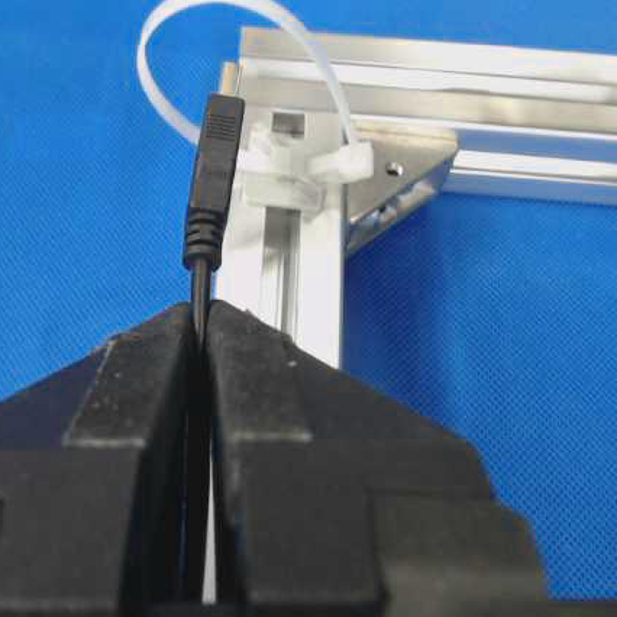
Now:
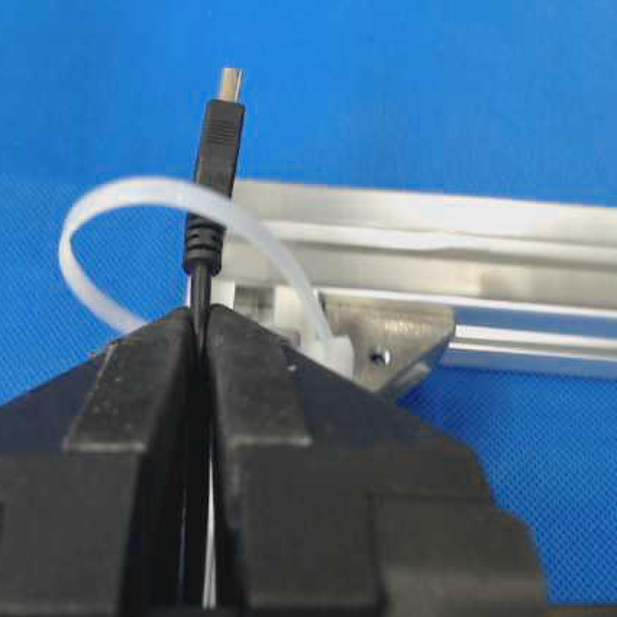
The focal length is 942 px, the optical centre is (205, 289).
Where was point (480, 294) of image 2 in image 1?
[480, 120]
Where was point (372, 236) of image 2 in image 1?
[390, 74]
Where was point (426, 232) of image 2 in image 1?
[435, 71]
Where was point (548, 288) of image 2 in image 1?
[538, 116]
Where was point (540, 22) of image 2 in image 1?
out of view
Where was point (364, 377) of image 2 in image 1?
[381, 186]
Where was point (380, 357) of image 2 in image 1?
[394, 171]
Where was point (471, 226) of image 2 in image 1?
[474, 66]
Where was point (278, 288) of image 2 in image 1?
[308, 115]
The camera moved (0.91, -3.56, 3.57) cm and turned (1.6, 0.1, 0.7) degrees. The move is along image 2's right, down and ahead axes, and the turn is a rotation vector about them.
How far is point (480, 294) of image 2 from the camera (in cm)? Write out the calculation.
Match in image 1: (480, 120)
Lens distortion: small
With the camera's turn undone = (480, 120) rotated by (-1.6, -0.1, -0.7) degrees = (475, 144)
Disparity in y = 144 − 294 = -150 px
Pixels from centre = 144 − 289 = -145 px
Depth = (focal length × move down − pixels from centre × move ahead) / disparity = (942 × (-3.56) − (-145) × 3.57) / (-150) = (-3353.52 − (-517.65)) / (-150) = -2835.87 / (-150) = 18.9 cm
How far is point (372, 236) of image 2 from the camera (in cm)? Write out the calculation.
Match in image 1: (390, 74)
Lens distortion: small
With the camera's turn undone = (390, 74) rotated by (-1.6, -0.1, -0.7) degrees = (385, 99)
Disparity in y = 99 − 236 = -137 px
Pixels from centre = 99 − 289 = -190 px
Depth = (focal length × move down − pixels from centre × move ahead) / disparity = (942 × (-3.56) − (-190) × 3.57) / (-137) = (-3353.52 − (-678.3)) / (-137) = -2675.22 / (-137) = 19.5 cm
